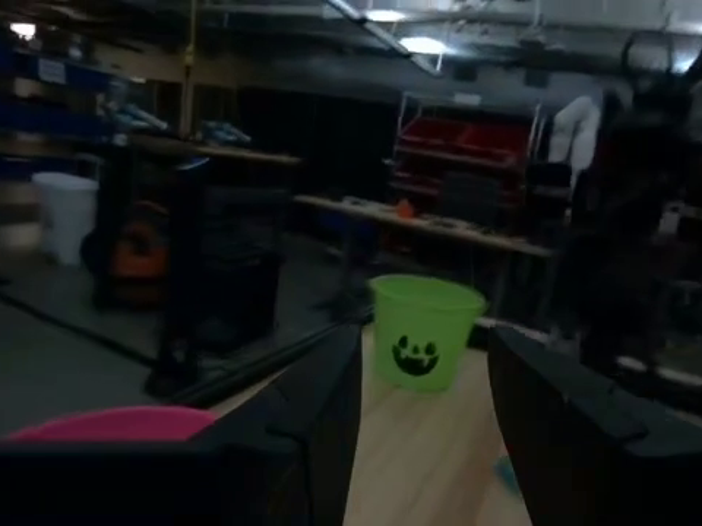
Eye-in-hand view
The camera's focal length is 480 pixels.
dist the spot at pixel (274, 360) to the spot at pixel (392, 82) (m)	4.4
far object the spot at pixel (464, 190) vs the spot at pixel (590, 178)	spot at pixel (464, 190)
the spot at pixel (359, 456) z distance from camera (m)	0.4
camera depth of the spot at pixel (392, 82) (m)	4.6
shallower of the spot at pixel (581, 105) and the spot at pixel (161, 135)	spot at pixel (581, 105)
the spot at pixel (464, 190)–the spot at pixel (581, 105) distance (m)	1.2
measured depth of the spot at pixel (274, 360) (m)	0.6
